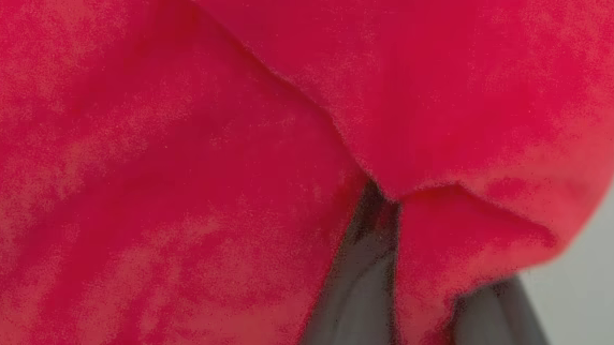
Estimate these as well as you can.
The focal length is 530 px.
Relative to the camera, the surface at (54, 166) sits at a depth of 13.5 centimetres.
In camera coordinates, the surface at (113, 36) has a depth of 12.9 centimetres.
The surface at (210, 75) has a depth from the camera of 12.9 centimetres.
